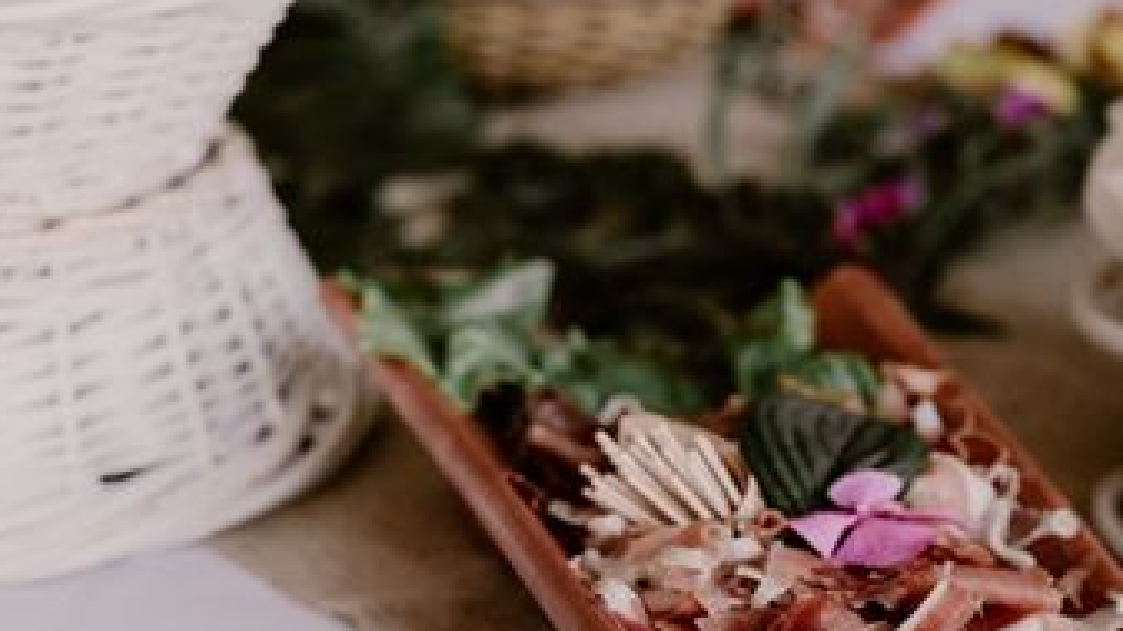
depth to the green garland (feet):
4.7
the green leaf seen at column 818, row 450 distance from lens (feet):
3.5
